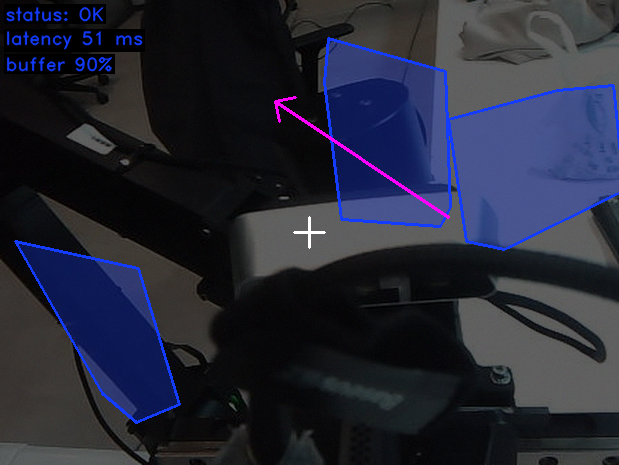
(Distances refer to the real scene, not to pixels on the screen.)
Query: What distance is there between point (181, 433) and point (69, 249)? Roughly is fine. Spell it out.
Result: Two hundred fifty-three millimetres.
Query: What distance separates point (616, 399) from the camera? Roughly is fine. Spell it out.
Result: Five hundred sixty-three millimetres.
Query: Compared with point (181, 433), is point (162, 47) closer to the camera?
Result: No.
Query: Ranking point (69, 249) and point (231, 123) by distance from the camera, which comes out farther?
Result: Point (231, 123).
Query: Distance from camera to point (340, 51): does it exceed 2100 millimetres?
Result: Yes.
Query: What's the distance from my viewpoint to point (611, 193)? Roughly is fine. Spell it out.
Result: Seven hundred ninety-four millimetres.
